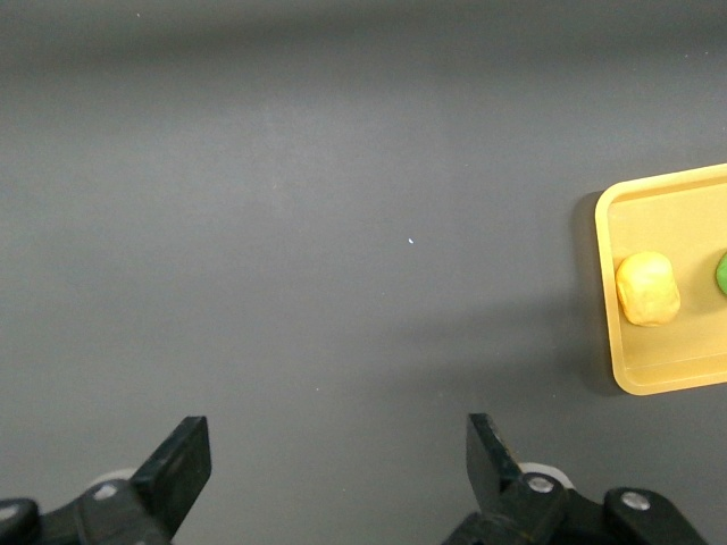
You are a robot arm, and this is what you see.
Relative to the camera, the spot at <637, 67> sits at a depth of 0.524 metres.
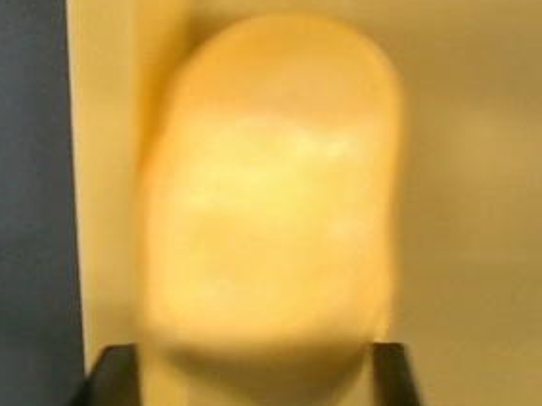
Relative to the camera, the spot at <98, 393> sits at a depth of 0.143 metres.
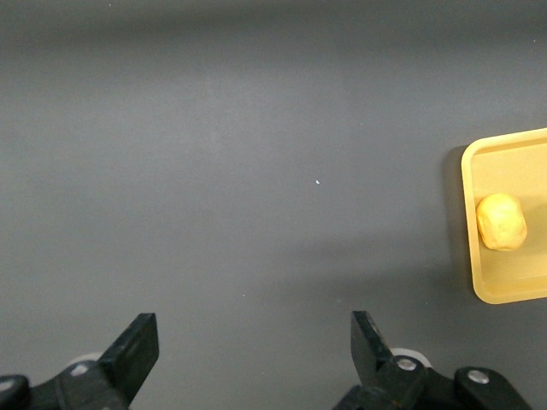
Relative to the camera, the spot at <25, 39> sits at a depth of 0.519 metres.
